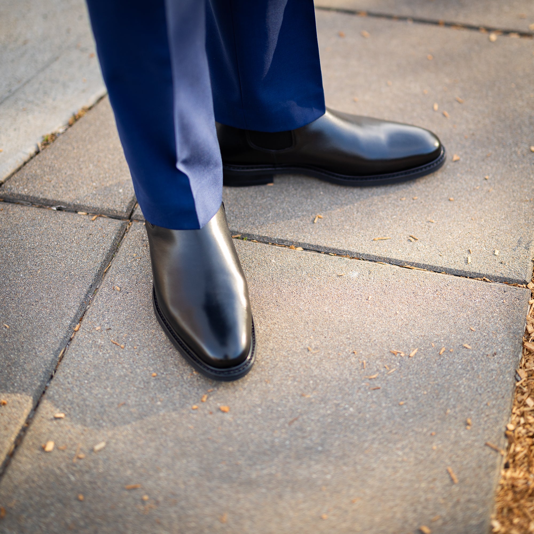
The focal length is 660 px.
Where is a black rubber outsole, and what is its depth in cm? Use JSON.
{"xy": [269, 171], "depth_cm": 83.4}
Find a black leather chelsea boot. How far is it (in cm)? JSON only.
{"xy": [332, 152], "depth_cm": 80.9}
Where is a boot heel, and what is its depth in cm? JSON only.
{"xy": [246, 180], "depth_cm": 83.6}
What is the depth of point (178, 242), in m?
0.680
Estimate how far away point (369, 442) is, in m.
0.624
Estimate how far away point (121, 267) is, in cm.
75.0
